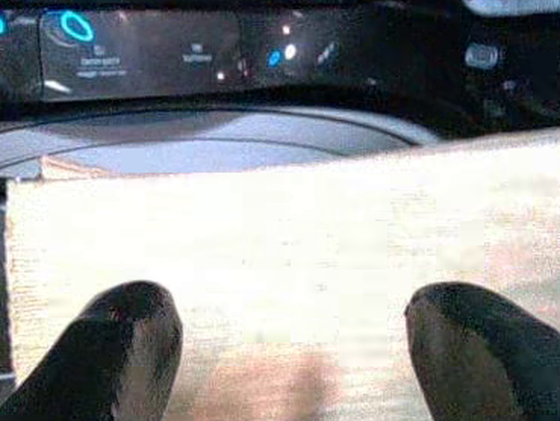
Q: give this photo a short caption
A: gripper at a laundry machine
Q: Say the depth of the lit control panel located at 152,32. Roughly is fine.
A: about 551 millimeters
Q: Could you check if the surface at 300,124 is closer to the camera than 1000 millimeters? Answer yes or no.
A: yes
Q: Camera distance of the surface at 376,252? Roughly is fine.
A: about 171 millimeters
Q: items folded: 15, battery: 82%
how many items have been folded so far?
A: 15 items have been folded.
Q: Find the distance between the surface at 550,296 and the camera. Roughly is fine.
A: about 199 millimeters
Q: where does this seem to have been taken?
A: in front of a washer or dryer
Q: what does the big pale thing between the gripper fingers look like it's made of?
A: it looks like some kind of woven fabric.
